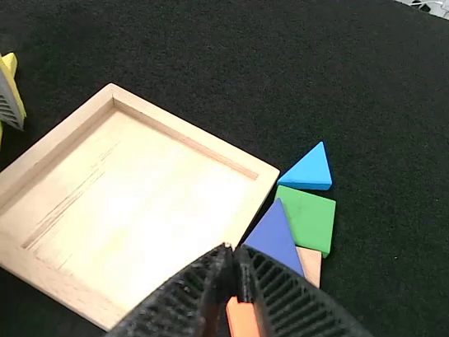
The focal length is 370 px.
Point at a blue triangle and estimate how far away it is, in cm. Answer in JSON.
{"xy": [309, 168], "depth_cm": 22.7}
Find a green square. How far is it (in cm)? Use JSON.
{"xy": [309, 219], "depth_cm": 21.1}
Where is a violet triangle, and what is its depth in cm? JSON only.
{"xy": [272, 235], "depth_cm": 20.0}
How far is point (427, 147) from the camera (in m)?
0.267
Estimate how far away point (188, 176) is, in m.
0.218
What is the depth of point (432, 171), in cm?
25.5
